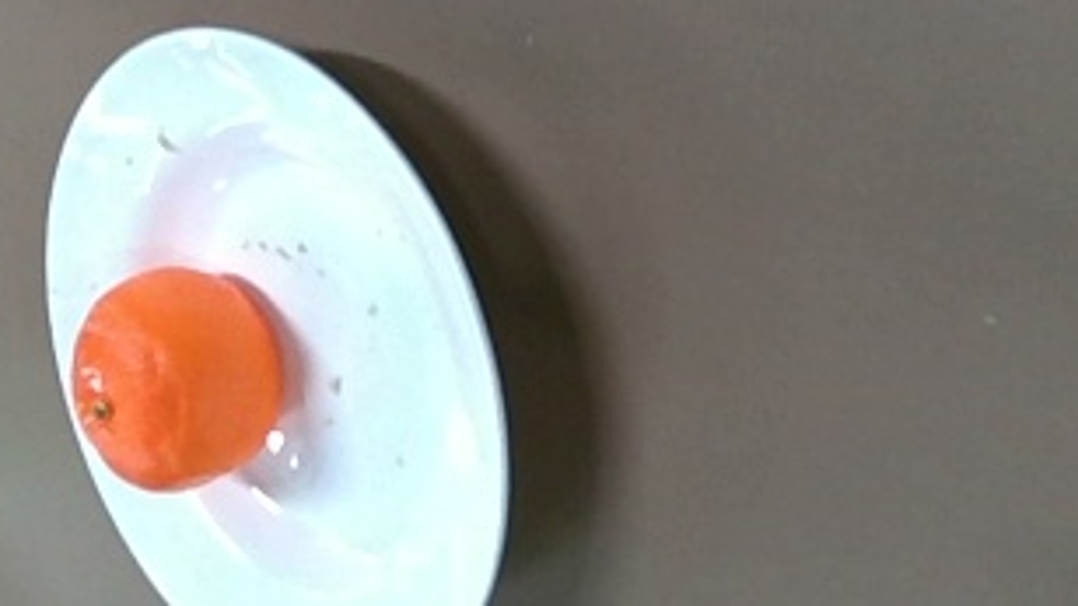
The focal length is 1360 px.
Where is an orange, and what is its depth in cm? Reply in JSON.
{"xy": [173, 373], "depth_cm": 43.6}
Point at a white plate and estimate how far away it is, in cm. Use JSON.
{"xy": [330, 565], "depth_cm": 46.4}
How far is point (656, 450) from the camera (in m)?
0.369
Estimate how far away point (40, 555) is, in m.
0.629
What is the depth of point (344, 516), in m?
0.459
